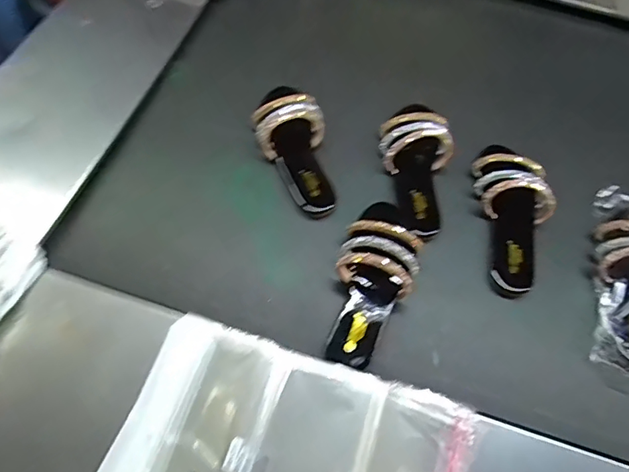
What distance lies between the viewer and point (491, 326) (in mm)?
659

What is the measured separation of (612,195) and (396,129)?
34.1 centimetres

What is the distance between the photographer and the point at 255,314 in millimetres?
656

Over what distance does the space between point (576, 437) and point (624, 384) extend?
9.3 centimetres

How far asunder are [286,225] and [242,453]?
1.040ft

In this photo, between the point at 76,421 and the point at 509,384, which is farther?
the point at 509,384

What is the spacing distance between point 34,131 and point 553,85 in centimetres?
112.2

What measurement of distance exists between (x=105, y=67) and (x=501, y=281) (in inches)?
29.72

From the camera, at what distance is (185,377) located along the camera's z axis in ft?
1.850

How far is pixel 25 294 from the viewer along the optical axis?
60.2 centimetres

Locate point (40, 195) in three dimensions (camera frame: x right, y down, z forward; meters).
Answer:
(-0.460, -0.068, 0.830)

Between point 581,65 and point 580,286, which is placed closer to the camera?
point 580,286

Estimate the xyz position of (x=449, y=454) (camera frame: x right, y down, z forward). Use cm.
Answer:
(14.8, 23.8, 53.7)

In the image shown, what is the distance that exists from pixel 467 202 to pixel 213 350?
43.4cm

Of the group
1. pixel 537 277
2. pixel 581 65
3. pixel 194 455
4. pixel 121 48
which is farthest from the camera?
pixel 581 65

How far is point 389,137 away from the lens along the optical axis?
2.505 ft

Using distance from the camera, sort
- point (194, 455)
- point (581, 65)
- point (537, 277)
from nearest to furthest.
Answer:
point (194, 455) → point (537, 277) → point (581, 65)

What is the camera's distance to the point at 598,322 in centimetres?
66.5

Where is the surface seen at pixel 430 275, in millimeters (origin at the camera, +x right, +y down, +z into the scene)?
(158, 54, 669)

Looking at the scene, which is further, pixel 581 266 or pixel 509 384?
pixel 581 266

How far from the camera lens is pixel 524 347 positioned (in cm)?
65.1

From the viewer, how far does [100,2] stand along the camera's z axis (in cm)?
89.5

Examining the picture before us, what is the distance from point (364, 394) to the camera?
55.5cm
